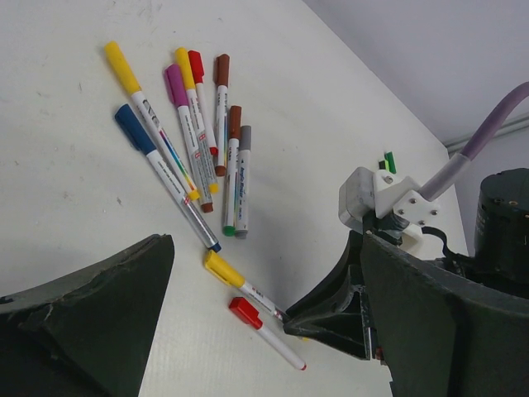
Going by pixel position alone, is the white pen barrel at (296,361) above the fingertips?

No.

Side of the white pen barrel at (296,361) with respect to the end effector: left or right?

Right.

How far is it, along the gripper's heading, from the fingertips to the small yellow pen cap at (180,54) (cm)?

22.0 centimetres.

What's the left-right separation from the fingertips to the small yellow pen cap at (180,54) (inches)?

3.3 inches to the left.

